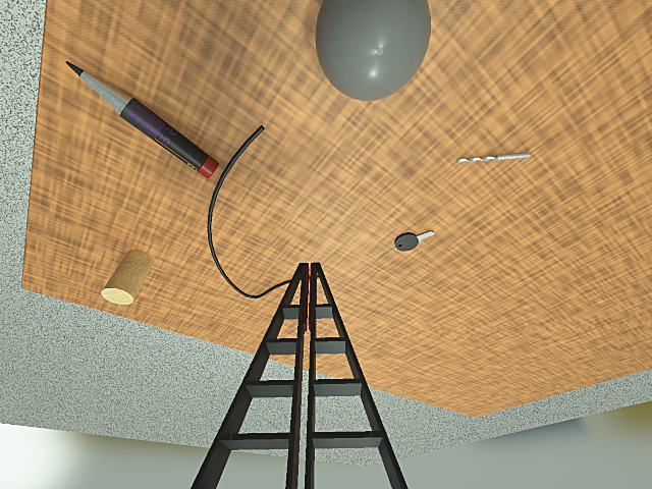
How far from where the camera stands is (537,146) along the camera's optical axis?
0.259m

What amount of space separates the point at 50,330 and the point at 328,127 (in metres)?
2.309

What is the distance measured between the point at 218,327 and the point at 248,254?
0.184 m

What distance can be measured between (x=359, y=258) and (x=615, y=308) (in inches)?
16.77

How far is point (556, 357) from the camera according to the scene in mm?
570

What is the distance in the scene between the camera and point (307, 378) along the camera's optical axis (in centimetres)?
234.3

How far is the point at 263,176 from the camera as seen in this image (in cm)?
27.4

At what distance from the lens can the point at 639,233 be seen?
33.8 centimetres

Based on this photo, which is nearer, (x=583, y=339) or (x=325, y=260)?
(x=325, y=260)

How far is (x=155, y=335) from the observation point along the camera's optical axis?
71.28 inches

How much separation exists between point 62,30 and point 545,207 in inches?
17.11

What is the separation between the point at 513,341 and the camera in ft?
1.708

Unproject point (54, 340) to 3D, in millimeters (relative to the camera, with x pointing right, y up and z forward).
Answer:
(-1702, -604, 1825)

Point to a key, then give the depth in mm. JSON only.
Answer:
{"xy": [411, 239], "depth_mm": 331}

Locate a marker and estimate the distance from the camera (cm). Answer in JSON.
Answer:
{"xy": [151, 124], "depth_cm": 22.2}

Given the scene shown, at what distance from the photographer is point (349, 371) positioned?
1.953 ft

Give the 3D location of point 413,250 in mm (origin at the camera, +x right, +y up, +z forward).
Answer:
(104, -7, 349)

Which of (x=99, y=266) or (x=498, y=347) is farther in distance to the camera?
(x=498, y=347)

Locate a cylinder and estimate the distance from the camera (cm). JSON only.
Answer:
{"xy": [127, 277], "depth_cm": 31.1}

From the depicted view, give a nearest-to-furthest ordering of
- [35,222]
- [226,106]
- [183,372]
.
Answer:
[226,106] < [35,222] < [183,372]

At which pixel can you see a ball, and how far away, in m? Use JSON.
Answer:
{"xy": [372, 45], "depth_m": 0.147}
